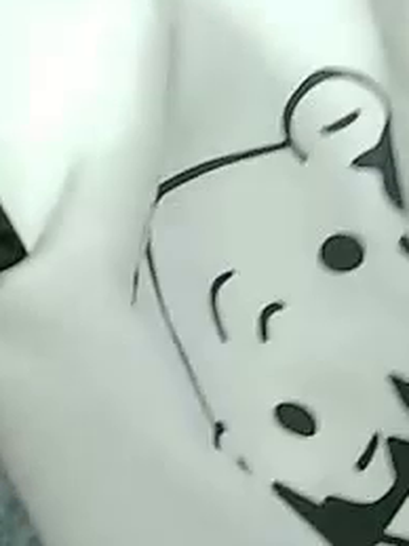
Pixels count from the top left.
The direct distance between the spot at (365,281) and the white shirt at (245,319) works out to 31 mm.
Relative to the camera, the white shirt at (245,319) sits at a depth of 229 mm.
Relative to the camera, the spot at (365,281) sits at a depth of 236 mm.
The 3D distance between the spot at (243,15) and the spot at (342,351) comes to 89 mm.
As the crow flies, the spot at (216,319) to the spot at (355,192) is 50 mm.
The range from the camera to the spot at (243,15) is 249 mm.
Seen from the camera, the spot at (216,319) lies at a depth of 229 mm.
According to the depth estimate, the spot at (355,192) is 247 mm from the camera.
